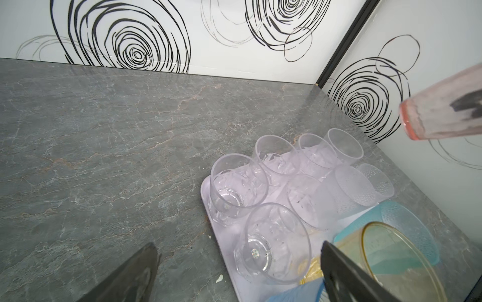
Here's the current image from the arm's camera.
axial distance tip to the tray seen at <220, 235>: 12.4 cm.
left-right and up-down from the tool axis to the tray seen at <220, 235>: Left: 2.8 cm, then down: 14.0 cm.
